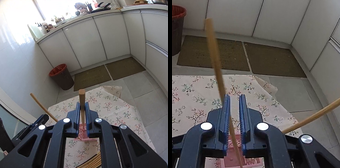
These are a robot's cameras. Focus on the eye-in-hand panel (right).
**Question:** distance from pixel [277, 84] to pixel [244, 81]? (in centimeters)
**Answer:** 50.9 cm

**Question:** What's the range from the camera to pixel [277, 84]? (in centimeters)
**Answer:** 97.1 cm

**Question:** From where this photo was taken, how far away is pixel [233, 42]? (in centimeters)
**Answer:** 115.2 cm

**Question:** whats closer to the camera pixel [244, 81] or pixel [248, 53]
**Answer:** Pixel [244, 81]

